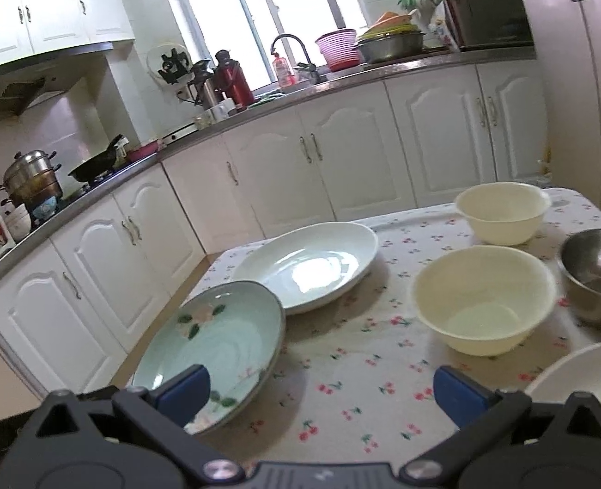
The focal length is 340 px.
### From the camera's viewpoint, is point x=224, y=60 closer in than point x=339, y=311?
No.

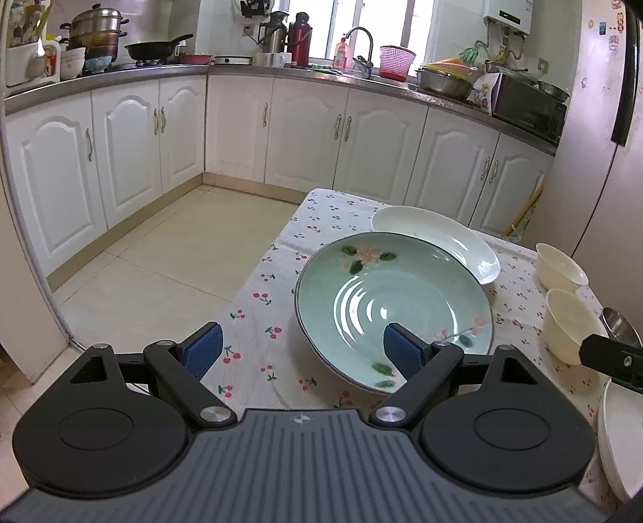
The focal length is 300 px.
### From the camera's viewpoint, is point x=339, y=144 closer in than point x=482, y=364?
No.

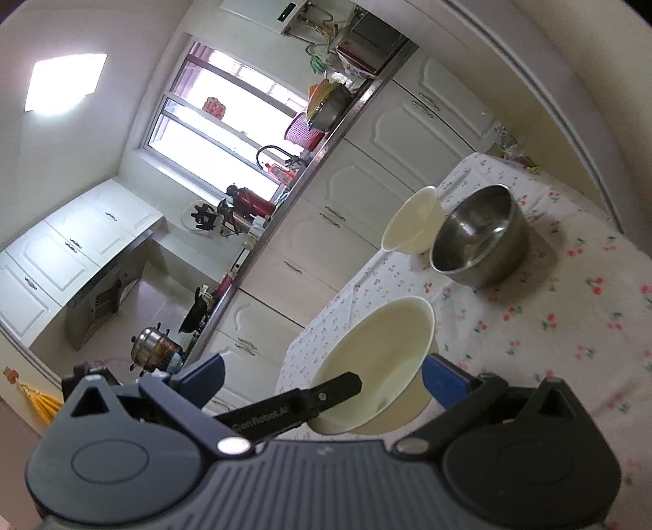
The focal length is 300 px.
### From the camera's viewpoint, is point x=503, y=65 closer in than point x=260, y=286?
Yes.

